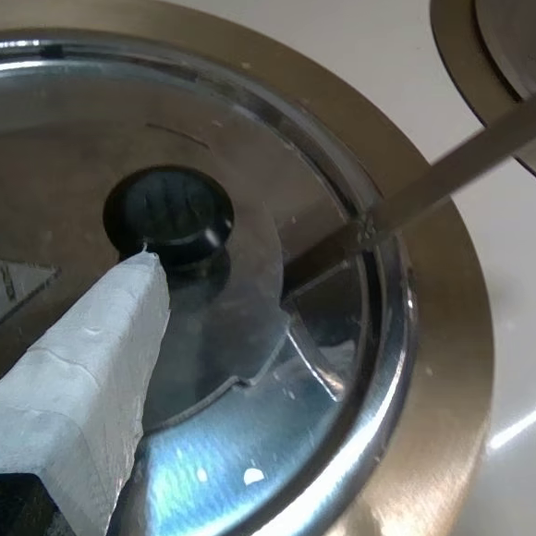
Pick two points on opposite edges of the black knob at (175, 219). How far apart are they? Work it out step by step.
True size: about 4.4 cm
Edges: (106, 198), (228, 235)
Apparent size = sqrt((228 - 106)^2 + (235 - 198)^2) = 127 px
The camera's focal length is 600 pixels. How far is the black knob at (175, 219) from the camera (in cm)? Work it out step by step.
Distance from the camera = focal length * true size / apparent size = 600 * 4.4 / 127 = 20.8 cm
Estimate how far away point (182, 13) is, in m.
0.290
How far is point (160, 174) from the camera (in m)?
0.213
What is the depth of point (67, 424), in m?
0.085
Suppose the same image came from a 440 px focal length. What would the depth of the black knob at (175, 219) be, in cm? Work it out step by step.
Distance from the camera = focal length * true size / apparent size = 440 * 4.4 / 127 = 15.2 cm
